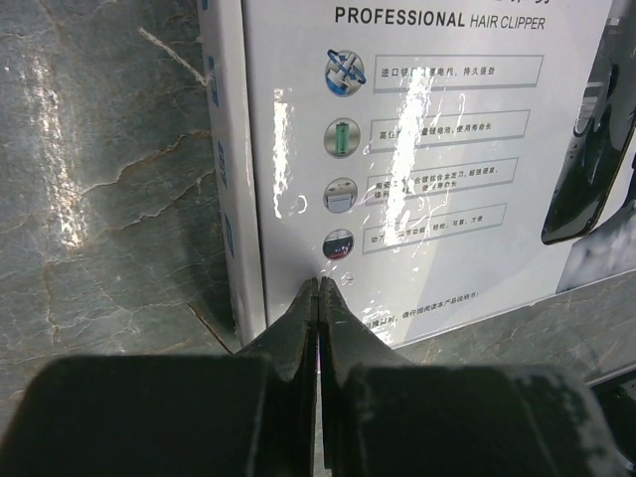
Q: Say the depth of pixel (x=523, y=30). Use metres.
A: 0.138
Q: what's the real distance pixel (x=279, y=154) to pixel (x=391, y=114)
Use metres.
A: 0.041
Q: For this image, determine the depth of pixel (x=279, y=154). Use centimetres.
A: 12.1
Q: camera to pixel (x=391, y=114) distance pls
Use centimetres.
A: 13.1
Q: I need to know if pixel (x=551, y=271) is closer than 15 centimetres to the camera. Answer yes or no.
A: no
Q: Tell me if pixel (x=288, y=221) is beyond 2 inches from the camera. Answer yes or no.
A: yes
